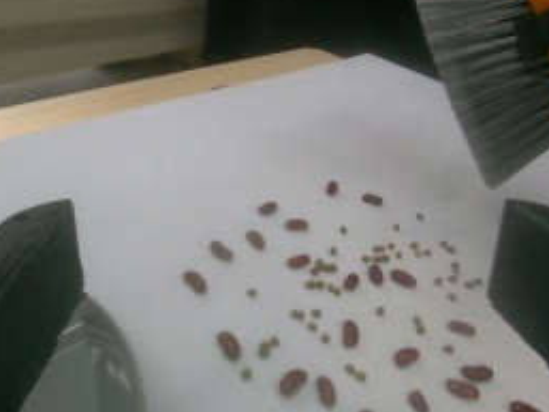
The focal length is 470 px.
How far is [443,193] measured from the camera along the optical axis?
0.40 meters

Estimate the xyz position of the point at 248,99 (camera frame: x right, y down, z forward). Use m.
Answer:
(-0.028, -0.114, 0.491)

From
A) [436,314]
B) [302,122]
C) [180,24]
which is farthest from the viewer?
[180,24]

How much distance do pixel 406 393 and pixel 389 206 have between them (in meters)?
0.16

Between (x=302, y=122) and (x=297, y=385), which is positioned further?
(x=302, y=122)

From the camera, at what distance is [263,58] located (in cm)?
66.5

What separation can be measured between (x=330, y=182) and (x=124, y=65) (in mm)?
1439

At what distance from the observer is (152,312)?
9.83 inches

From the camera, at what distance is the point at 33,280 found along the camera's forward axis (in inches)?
2.78

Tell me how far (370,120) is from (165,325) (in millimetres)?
331

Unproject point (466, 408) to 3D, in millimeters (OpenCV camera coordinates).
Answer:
(93, 98, 235)

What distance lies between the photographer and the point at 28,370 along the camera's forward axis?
6.9cm

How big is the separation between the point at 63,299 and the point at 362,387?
0.19 metres

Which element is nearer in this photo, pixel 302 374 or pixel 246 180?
pixel 302 374

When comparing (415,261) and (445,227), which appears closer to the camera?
(415,261)

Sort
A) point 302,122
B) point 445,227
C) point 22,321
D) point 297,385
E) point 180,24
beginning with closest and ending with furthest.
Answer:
point 22,321, point 297,385, point 445,227, point 302,122, point 180,24

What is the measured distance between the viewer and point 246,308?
0.26m

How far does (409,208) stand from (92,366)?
25.5 centimetres

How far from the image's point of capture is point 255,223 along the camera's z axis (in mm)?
325

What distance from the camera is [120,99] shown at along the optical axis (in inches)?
19.43

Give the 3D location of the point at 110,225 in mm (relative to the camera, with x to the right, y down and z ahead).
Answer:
(-109, 13, 300)

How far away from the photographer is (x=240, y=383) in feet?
0.74

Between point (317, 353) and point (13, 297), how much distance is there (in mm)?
201
